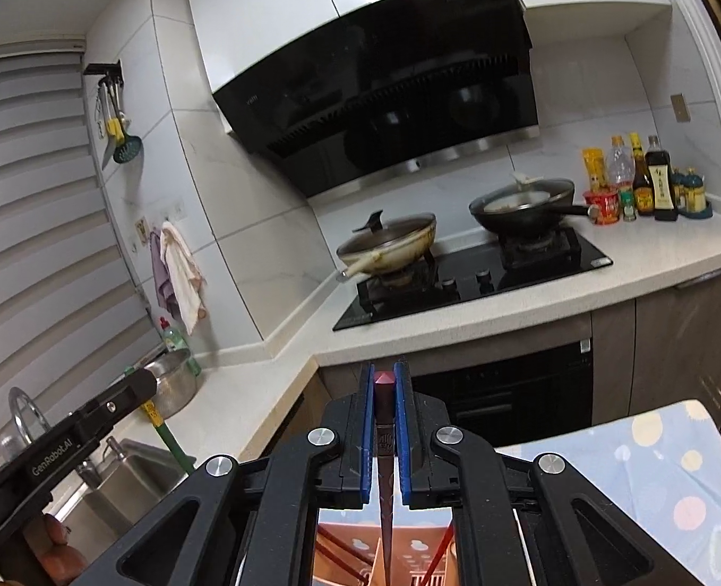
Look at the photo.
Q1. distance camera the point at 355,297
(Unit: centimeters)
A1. 108.9 centimeters from the camera.

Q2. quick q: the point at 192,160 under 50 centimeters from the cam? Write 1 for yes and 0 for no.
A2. 0

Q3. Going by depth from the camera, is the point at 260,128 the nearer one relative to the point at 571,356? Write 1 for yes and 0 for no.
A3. 0

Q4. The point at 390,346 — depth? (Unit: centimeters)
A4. 74.3 centimeters, roughly.

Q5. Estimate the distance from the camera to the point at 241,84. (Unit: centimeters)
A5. I'd say 76.6 centimeters.

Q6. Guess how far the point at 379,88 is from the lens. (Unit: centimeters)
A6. Approximately 76.7 centimeters.

